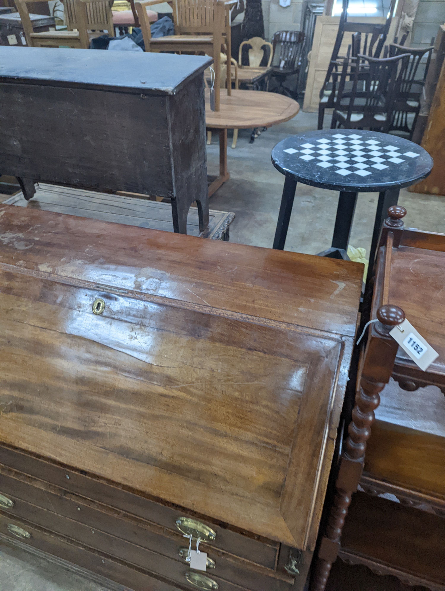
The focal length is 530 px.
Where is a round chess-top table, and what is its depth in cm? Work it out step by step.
Location: (347, 174)
Opposite edges: (285, 185), (431, 160)
Span in the image = √((431 - 285)² + (185 - 160)²) = 148 px
True span ≈ 45.0 cm
Distance from the camera = focal length × true span / span in the image = 530 × 45.0 / 148 = 161.1 cm
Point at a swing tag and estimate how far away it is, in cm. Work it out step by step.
Location: (414, 344)
Opposite edges: (397, 325), (431, 363)
Span in the image = √((431 - 397)² + (363 - 325)²) = 51 px
True span ≈ 7.8 cm
Distance from the camera = focal length × true span / span in the image = 530 × 7.8 / 51 = 81.1 cm
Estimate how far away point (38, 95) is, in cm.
142.2
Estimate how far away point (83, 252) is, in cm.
118.6
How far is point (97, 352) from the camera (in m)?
1.022
